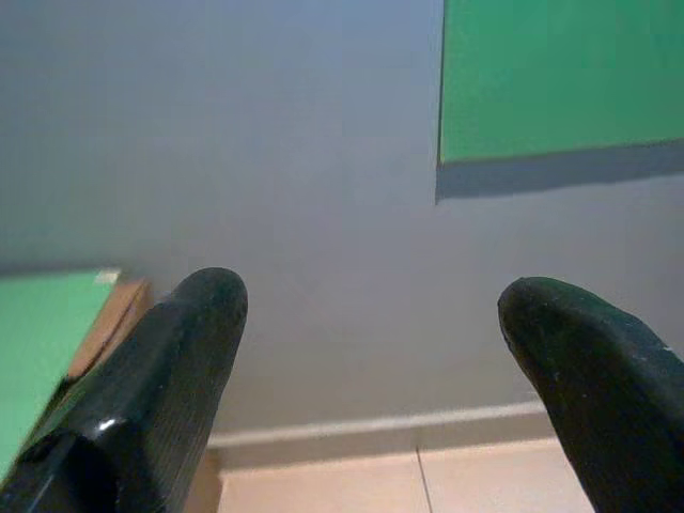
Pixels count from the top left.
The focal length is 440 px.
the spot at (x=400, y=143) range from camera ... 20.4 inches
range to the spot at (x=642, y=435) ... 2.4 inches
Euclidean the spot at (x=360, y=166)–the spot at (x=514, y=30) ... 8.5 inches
